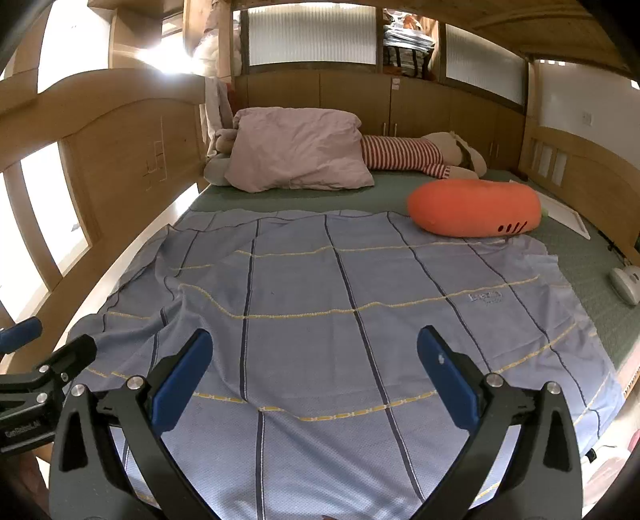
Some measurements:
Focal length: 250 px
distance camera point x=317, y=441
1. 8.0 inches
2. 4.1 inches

1. 8.0 inches

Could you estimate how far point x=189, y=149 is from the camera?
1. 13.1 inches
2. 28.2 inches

2. 28.2 inches

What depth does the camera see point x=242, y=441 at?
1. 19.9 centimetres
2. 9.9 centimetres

1. 19.9 centimetres

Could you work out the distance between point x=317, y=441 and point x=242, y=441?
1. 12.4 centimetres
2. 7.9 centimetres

2. 7.9 centimetres

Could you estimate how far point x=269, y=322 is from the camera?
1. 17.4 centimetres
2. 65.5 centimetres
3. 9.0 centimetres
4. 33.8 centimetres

4. 33.8 centimetres

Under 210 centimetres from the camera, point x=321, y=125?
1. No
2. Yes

2. Yes

